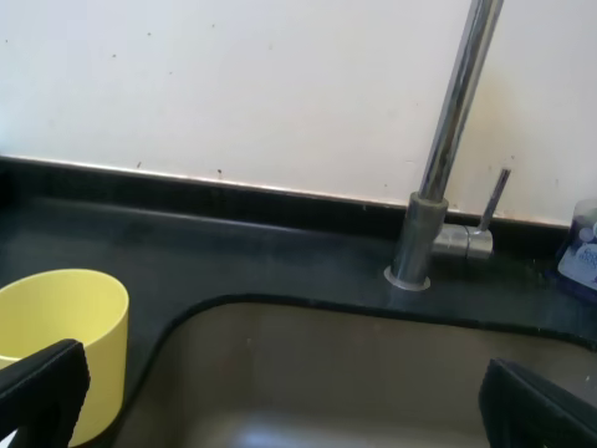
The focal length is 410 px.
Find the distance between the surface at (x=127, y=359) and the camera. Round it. Maybe 12 inches.
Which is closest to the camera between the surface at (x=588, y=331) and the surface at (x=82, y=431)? The surface at (x=82, y=431), I think.
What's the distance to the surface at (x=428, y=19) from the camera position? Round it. 17 inches from the camera.
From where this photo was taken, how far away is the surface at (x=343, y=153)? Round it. The camera is 19 inches from the surface at (x=343, y=153).
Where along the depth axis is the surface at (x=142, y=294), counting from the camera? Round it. Estimated at 15 inches.
